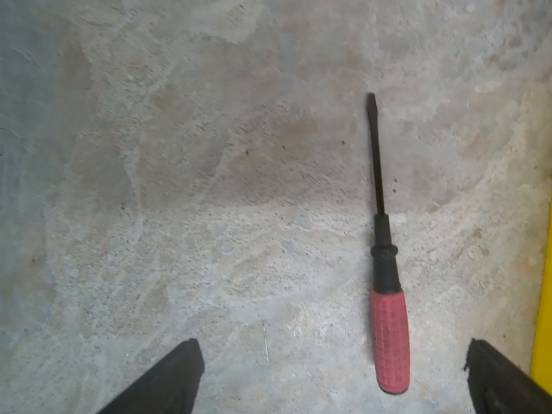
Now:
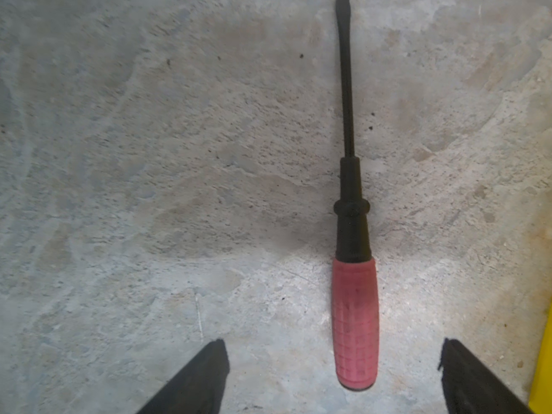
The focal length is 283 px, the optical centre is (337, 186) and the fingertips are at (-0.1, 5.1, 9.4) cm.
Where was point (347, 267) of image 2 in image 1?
[383, 296]
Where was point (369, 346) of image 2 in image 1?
[403, 358]
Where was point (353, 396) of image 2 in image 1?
[388, 403]
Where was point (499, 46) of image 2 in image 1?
[483, 128]
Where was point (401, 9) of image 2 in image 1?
[412, 107]
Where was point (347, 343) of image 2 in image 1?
[387, 356]
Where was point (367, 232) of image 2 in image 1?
[396, 268]
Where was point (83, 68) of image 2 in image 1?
[184, 159]
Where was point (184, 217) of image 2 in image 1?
[256, 265]
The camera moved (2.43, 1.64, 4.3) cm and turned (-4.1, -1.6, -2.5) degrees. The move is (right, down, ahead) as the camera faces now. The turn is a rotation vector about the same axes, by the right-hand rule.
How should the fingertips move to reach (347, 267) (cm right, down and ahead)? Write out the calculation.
In image 1: (383, 296)
Lens distortion: small
Without the rotation = (383, 296) rotated by (4.1, 1.6, 2.5) degrees = (386, 276)
Disparity in x = 386 - 347 = 39 px
Pixels from centre = 386 - 337 = 49 px
Depth = (focal length * move right - pixels from centre * move ahead) / disparity = (283 * 2.43 - 49 * 4.3) / 39 = (687.69 - 210.7) / 39 = 476.99 / 39 = 12.2 cm
Right of the camera ~ 0.4 cm
Down from the camera ~ 3.3 cm
Offset = (right, down, depth) - fingertips = (0.4, 3.3, 12.2) - (-0.1, 5.1, 9.4) = (0.5, -1.8, 2.8) cm
Would the fingertips close on that exact spot? no
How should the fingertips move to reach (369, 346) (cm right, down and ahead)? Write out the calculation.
In image 1: (403, 358)
Lens distortion: small
Without the rotation = (403, 358) rotated by (4.1, 1.6, 2.5) degrees = (402, 335)
Disparity in x = 402 - 369 = 33 px
Pixels from centre = 402 - 337 = 65 px
Depth = (focal length * move right - pixels from centre * move ahead) / disparity = (283 * 2.43 - 65 * 4.3) / 33 = (687.69 - 279.5) / 33 = 408.19 / 33 = 12.4 cm
Right of the camera ~ 1.4 cm
Down from the camera ~ 6.5 cm
Offset = (right, down, depth) - fingertips = (1.4, 6.5, 12.4) - (-0.1, 5.1, 9.4) = (1.5, 1.4, 3.0) cm
Would the fingertips close on that exact spot? no
